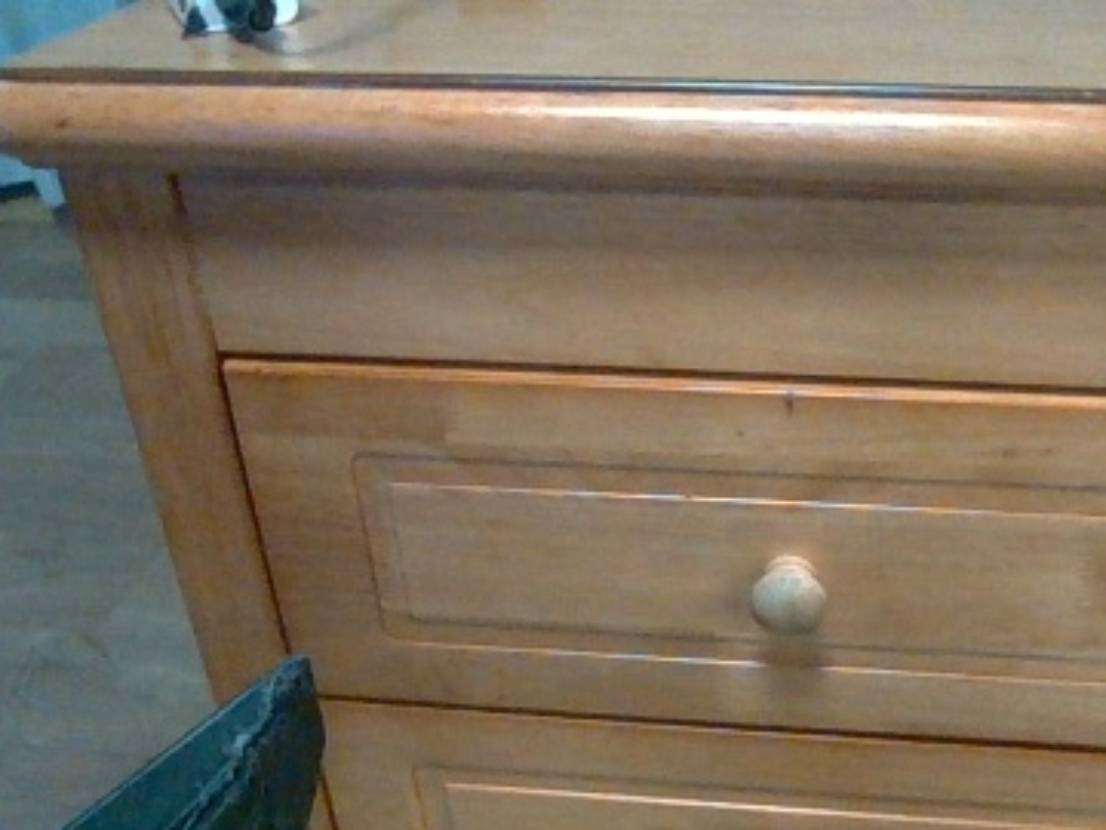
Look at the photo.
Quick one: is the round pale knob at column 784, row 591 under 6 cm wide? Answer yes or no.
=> Yes
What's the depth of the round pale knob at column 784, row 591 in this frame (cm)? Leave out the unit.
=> 40.0
